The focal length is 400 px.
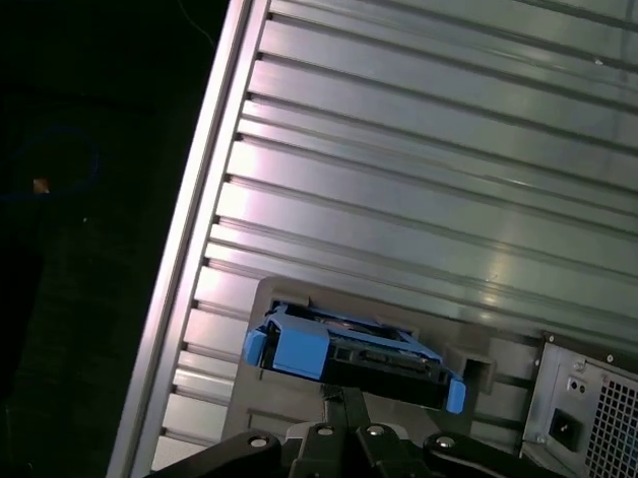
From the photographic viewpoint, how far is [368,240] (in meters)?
0.372

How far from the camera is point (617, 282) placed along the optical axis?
376mm

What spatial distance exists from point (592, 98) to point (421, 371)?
33.6 cm

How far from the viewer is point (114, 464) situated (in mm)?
355

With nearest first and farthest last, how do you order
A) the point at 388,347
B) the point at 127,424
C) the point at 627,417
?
the point at 388,347 → the point at 627,417 → the point at 127,424

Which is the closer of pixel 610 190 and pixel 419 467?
pixel 419 467

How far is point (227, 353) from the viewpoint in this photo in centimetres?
36.4

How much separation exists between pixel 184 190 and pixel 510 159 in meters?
0.306

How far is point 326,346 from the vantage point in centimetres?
21.0

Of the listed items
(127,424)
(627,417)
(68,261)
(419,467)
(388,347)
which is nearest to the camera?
(419,467)

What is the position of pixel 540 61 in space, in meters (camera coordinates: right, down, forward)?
(0.211, -0.169, 0.380)

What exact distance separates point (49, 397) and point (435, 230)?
124.4 centimetres

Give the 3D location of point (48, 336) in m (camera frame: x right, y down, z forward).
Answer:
(-0.774, 0.279, 1.133)

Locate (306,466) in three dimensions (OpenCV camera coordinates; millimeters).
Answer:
(-3, 51, 89)

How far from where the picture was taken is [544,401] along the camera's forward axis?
351 mm

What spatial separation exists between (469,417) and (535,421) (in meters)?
0.057

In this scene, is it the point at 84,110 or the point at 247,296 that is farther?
the point at 84,110

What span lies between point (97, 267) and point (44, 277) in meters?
0.153

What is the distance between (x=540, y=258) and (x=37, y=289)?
127.7cm

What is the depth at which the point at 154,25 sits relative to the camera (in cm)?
118.9

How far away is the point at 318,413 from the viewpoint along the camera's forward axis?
1.161ft

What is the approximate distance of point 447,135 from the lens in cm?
37.7
